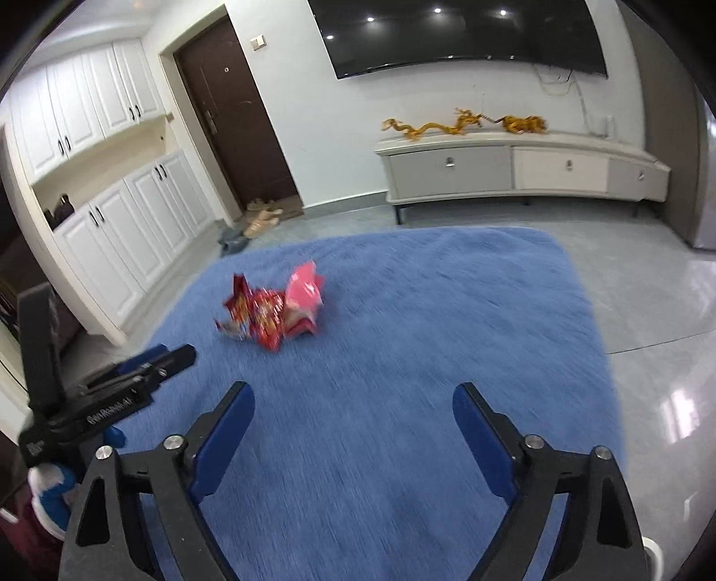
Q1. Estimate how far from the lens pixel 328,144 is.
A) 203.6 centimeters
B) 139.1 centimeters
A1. B

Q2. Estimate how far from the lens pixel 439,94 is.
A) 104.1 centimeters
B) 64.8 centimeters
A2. A

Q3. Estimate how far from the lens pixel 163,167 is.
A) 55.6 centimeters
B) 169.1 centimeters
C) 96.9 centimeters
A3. B

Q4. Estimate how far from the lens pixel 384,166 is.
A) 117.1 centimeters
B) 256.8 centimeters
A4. A

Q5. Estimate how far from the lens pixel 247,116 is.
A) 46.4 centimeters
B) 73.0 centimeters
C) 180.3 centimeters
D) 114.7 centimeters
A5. C

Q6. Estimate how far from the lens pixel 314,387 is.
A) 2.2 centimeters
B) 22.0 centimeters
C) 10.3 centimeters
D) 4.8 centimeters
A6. B

